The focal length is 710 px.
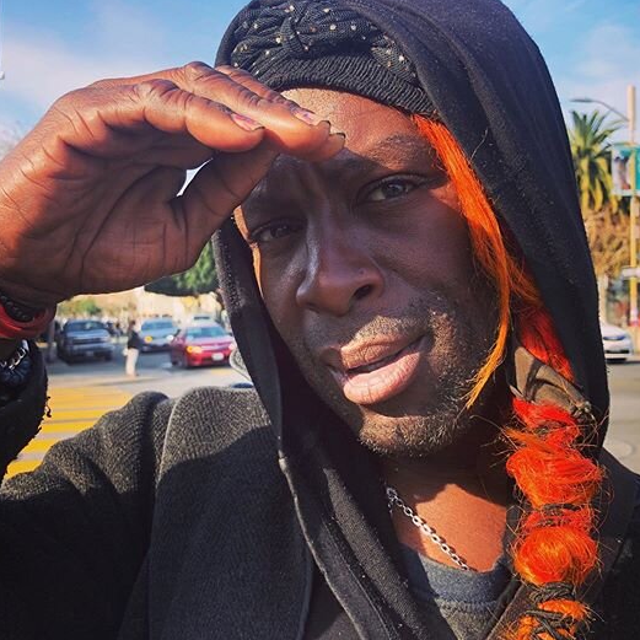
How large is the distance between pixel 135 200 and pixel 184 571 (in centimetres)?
67

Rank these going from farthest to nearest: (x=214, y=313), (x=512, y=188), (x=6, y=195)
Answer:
(x=214, y=313)
(x=512, y=188)
(x=6, y=195)

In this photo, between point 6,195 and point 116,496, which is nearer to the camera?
point 6,195

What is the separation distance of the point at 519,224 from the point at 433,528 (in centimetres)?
62

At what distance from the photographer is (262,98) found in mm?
992

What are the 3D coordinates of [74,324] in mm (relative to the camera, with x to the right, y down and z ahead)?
(-9536, 192, 27875)

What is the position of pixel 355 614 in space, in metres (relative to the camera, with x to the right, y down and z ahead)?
(0.06, 0.50, 1.20)

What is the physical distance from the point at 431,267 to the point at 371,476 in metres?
0.48

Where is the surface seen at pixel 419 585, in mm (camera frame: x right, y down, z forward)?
(185, 492, 1319)

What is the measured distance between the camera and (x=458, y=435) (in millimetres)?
1306

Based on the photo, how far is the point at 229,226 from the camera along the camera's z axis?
1.52 m

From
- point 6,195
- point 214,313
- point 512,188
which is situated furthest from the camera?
point 214,313

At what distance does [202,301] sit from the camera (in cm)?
7519

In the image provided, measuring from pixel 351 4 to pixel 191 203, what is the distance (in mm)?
489

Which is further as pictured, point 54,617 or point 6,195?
point 54,617

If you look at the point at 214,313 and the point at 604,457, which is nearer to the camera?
the point at 604,457

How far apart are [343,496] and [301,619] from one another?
9.2 inches

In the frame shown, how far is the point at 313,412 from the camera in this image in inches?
59.2

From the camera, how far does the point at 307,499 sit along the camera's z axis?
1346mm

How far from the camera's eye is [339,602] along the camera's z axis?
1.23 meters

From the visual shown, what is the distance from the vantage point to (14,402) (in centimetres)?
113

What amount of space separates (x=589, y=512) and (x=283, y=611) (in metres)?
0.56

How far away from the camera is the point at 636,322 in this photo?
23.1 metres
